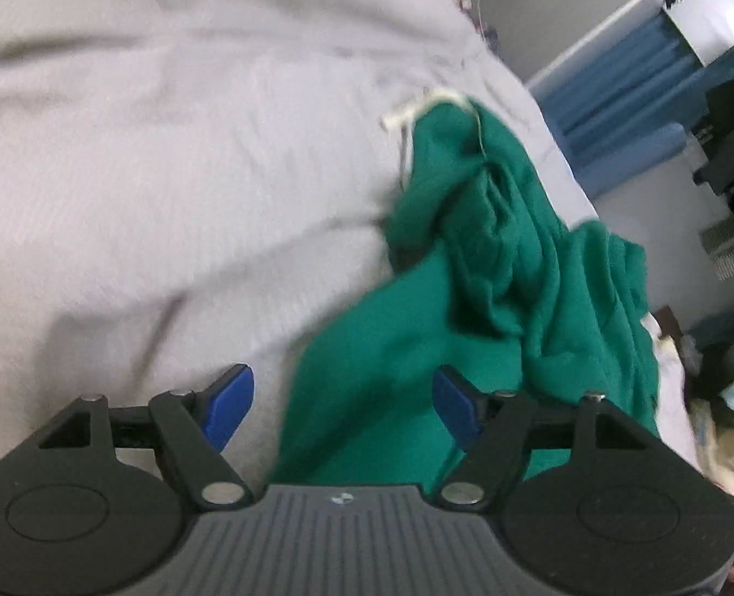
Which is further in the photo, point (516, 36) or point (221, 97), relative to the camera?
point (516, 36)

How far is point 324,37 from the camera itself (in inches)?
14.63

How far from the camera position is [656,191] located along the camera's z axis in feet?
6.052

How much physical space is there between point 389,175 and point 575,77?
207.9cm

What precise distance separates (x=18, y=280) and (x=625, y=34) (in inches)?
89.64

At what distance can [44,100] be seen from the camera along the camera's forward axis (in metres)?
0.148

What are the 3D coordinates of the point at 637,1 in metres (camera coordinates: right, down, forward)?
(0.961, -0.994, 0.853)

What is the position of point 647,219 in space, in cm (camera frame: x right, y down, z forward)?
(169.4, -44.3, 195.1)

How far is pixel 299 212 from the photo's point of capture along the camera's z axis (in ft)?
0.819

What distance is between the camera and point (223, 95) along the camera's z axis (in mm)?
250

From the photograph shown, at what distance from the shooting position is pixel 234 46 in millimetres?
277

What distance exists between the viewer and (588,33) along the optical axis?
1028 millimetres

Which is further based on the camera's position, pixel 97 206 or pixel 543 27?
pixel 543 27

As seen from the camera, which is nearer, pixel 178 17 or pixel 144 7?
pixel 144 7

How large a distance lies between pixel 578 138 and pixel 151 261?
7.662 feet

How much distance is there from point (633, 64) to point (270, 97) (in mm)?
2243

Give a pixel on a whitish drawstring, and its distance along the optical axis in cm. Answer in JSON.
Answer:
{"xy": [426, 106], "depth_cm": 41.8}

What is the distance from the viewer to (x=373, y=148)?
349 mm
